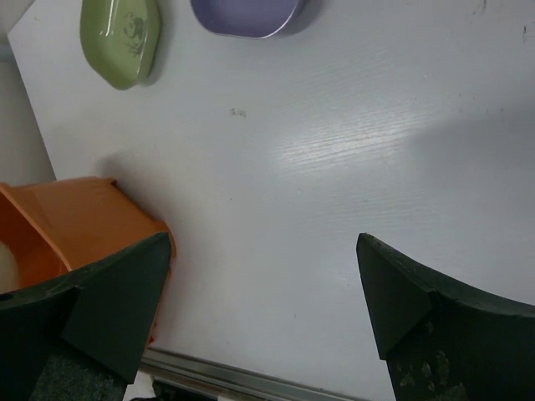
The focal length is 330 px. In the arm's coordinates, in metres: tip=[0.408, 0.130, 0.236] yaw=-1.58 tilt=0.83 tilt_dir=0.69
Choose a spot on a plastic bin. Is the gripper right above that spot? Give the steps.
Plastic bin: pixel (60, 225)
Going straight down, the gripper lands at: (395, 170)
Gap right in the picture ≈ -0.381 m
Gap up in the picture ≈ -0.095 m
Picture right, in the arm's axes = (cos(yaw), sin(yaw)) = (cos(-1.58), sin(-1.58)) = (-0.009, -1.000)
Picture up, in the arm's axes = (-sin(yaw), cos(yaw)) = (1.000, -0.009)
Move = gap right × picture right + gap up × picture up = -0.381 × (-0.009, -1.000) + (-0.095) × (1.000, -0.009) = (-0.092, 0.382) m
Target = tip + move = (0.408, 0.130) + (-0.092, 0.382) = (0.316, 0.512) m
Length of the move = √((-0.092)² + 0.382²) = 0.393 m
Lined up (within 0.02 m)? 0.393 ≥ 0.02, so no
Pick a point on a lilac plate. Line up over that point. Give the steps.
Lilac plate: pixel (244, 18)
Going straight down, the gripper lands at: (395, 170)
Gap right in the picture ≈ -0.167 m
Gap up in the picture ≈ 0.150 m
Picture right, in the arm's axes = (cos(yaw), sin(yaw)) = (cos(-1.58), sin(-1.58)) = (-0.009, -1.000)
Picture up, in the arm's axes = (-sin(yaw), cos(yaw)) = (1.000, -0.009)
Move = gap right × picture right + gap up × picture up = -0.167 × (-0.009, -1.000) + 0.150 × (1.000, -0.009) = (0.152, 0.166) m
Target = tip + move = (0.408, 0.130) + (0.152, 0.166) = (0.560, 0.296) m
Length of the move = √(0.152² + 0.166²) = 0.225 m
Lined up already (within 0.02 m)? 0.225 ≥ 0.02, so no
